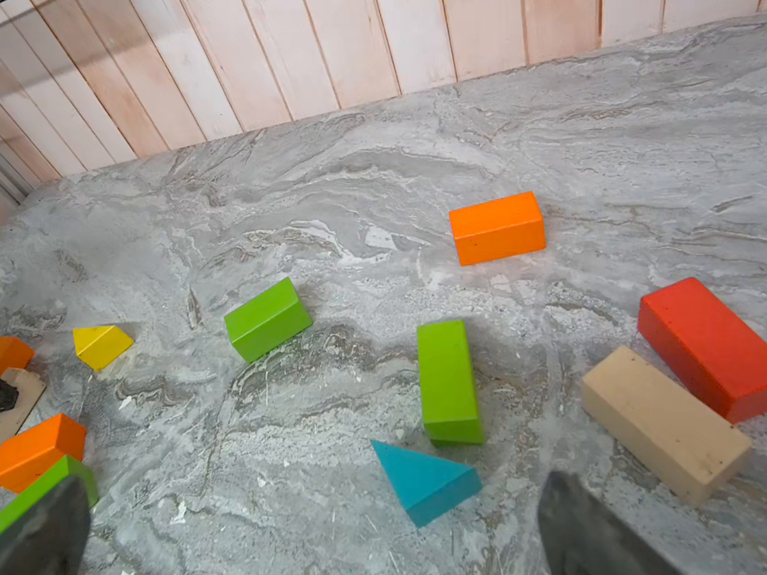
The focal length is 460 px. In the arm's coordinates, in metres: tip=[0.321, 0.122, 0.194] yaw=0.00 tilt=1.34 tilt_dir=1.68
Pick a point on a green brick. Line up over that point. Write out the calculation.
Green brick: pixel (450, 414)
Where the gripper would land: below the image
Gap right in the image: about 0.014 m
Gap up in the image: about 0.092 m
Image right, in the arm's axes = (cos(yaw), sin(yaw)) = (cos(0.00), sin(0.00)) = (1.000, 0.000)
Image up, in the arm's axes = (-sin(yaw), cos(yaw)) = (0.000, 1.000)
Move = gap right * image right + gap up * image up = 0.014 * (1.000, 0.000) + 0.092 * (0.000, 1.000) = (0.014, 0.092) m
New position = tip + move = (0.321, 0.122) + (0.014, 0.092) = (0.335, 0.214) m
Distance to move = sqrt(0.014^2 + 0.092^2) = 0.093 m
Lined up before moving (within 0.02 m)? 0.093 >= 0.02, so no
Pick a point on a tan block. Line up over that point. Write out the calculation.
Tan block: pixel (665, 426)
Where the gripper would land: below the image
Gap right in the image: about 0.106 m
Gap up in the image: about 0.068 m
Image right, in the arm's axes = (cos(yaw), sin(yaw)) = (cos(0.00), sin(0.00)) = (1.000, 0.000)
Image up, in the arm's axes = (-sin(yaw), cos(yaw)) = (0.000, 1.000)
Move = gap right * image right + gap up * image up = 0.106 * (1.000, 0.000) + 0.068 * (0.000, 1.000) = (0.106, 0.068) m
New position = tip + move = (0.321, 0.122) + (0.106, 0.068) = (0.427, 0.190) m
Distance to move = sqrt(0.106^2 + 0.068^2) = 0.126 m
Lined up before moving (within 0.02 m)? 0.126 >= 0.02, so no
